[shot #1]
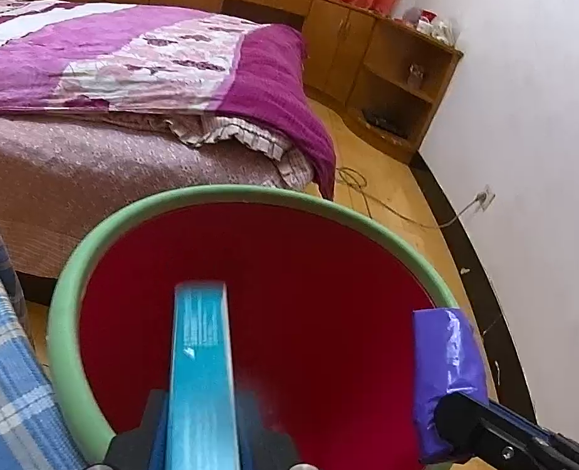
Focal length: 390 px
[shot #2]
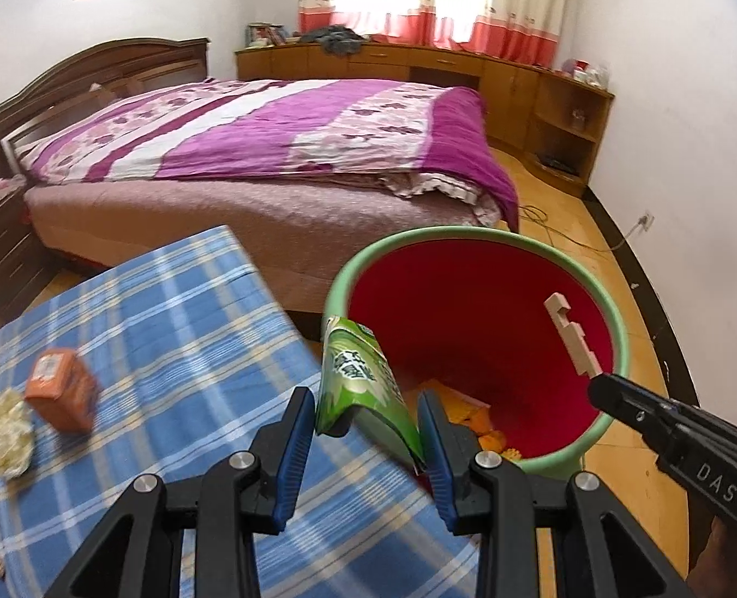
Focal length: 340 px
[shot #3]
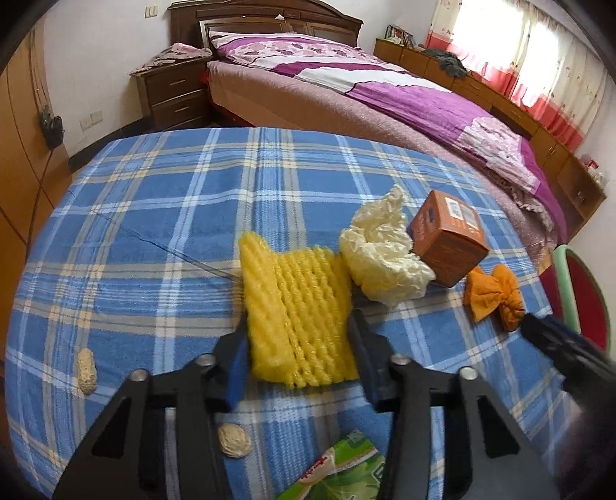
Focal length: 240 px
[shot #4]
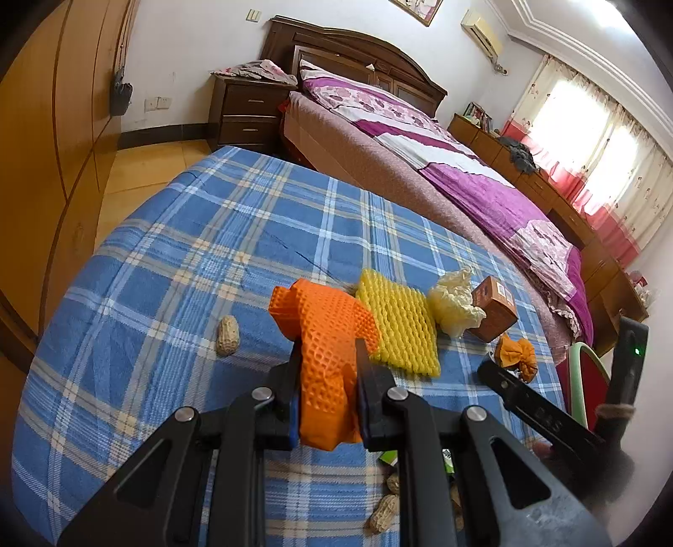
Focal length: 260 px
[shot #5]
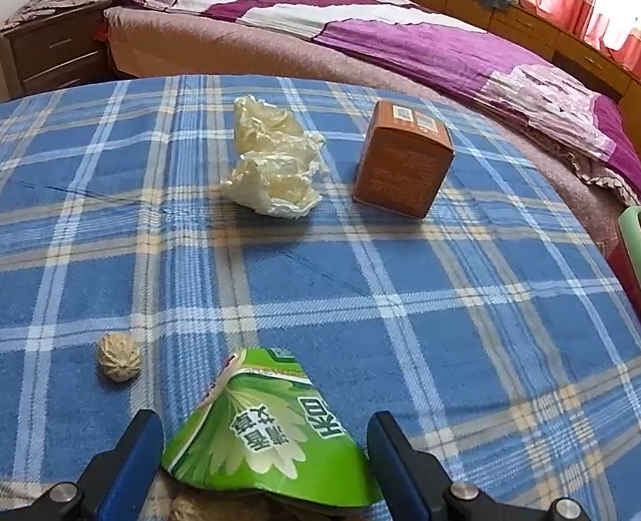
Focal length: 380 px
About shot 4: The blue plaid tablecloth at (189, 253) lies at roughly nineteen centimetres from the camera.
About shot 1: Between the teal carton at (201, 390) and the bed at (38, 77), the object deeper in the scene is the bed.
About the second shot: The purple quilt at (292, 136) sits seventy centimetres from the camera.
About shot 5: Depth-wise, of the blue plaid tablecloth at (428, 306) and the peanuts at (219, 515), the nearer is the peanuts.
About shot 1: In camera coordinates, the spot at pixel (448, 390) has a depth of fifteen centimetres.
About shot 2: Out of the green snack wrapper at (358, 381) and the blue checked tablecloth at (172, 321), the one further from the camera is the blue checked tablecloth.
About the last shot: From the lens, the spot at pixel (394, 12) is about one hundred thirty-five centimetres away.
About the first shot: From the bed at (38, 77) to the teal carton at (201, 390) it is seventy centimetres.
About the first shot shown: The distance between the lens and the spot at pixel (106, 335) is twenty-one centimetres.
